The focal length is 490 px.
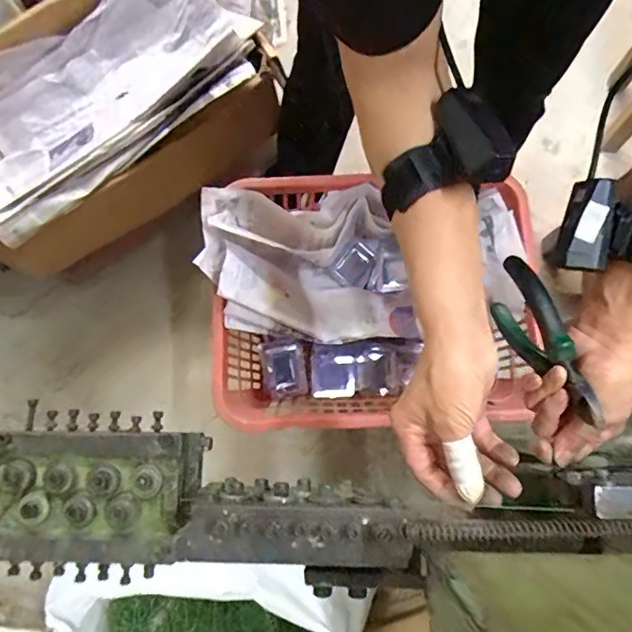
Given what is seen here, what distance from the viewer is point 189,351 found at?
1220 mm

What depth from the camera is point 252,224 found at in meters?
0.783

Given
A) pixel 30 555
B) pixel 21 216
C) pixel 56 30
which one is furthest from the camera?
pixel 56 30

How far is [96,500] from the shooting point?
35.7 cm

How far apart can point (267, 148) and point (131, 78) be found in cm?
33.0

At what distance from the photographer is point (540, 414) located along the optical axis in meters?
0.414

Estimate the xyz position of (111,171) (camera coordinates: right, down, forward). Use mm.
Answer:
(-359, -254, 867)

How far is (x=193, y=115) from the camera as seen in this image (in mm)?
872

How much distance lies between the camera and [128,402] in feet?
3.827

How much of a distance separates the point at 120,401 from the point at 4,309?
360 mm

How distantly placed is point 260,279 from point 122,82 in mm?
675

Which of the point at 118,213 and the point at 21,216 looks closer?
the point at 21,216

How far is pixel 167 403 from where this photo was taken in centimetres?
119.6

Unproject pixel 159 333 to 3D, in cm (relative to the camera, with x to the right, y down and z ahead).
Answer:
(-37.7, 4.3, 119.2)

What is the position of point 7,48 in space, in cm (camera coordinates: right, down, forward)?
(-63.1, -54.7, 101.1)

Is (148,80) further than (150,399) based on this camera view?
No

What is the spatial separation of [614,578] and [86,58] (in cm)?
124.1

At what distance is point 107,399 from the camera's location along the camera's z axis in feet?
3.775

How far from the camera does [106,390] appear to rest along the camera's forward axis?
1153mm

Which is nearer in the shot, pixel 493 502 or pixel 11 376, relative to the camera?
pixel 493 502

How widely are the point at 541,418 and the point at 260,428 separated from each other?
40.2 cm

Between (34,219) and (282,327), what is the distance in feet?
1.541

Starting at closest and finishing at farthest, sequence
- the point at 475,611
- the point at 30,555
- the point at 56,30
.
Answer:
1. the point at 475,611
2. the point at 30,555
3. the point at 56,30
